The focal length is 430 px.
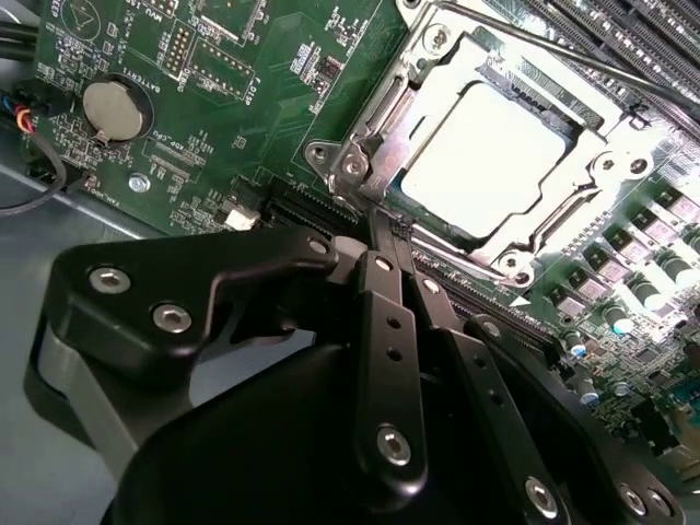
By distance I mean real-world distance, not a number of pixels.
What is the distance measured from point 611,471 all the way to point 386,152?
0.10 meters

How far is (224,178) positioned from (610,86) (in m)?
0.13

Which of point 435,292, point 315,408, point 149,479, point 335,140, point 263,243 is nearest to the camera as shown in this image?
point 149,479

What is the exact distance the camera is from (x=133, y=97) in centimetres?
14.1

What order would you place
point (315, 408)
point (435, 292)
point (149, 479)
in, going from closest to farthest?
point (149, 479) < point (315, 408) < point (435, 292)

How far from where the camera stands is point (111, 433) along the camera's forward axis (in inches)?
2.57

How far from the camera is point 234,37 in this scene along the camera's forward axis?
0.13 metres

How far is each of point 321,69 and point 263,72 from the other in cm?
1.9

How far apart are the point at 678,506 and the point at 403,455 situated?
0.195 ft

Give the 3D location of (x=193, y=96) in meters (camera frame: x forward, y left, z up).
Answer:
(0.145, 0.052, 0.055)

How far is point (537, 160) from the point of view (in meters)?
0.14

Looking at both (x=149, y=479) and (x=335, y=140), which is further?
(x=335, y=140)

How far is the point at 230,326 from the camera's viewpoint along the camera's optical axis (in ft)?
0.31

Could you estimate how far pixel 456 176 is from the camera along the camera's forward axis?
144 mm

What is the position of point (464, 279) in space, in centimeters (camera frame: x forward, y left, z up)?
(17.6, -4.7, -0.8)

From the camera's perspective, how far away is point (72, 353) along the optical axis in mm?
69

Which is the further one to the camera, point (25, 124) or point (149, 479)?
point (25, 124)

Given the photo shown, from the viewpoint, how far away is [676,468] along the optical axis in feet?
0.63

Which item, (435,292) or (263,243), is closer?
(263,243)

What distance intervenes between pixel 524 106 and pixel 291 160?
0.257 ft

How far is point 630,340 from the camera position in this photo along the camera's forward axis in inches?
7.38

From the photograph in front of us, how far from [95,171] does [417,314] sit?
0.13m

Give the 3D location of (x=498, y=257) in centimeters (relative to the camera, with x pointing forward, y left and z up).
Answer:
(16.3, -5.6, 0.1)
